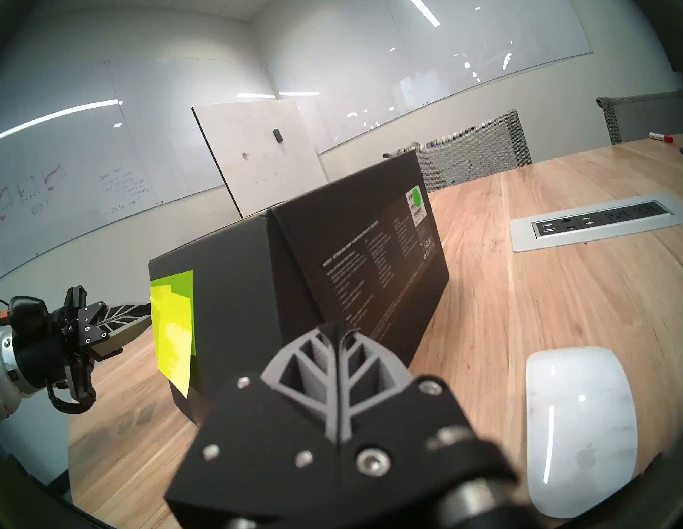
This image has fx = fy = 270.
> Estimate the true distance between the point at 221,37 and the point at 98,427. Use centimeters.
Around 339.4 centimeters, point to point.
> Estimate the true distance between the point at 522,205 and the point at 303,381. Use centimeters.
Around 50.7 centimeters, point to point.
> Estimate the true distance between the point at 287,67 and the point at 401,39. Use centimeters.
Around 127.8 centimeters, point to point.
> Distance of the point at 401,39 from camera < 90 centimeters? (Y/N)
N.
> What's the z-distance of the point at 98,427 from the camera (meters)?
The depth is 0.270 meters.
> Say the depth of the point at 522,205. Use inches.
Approximately 17.4 inches.
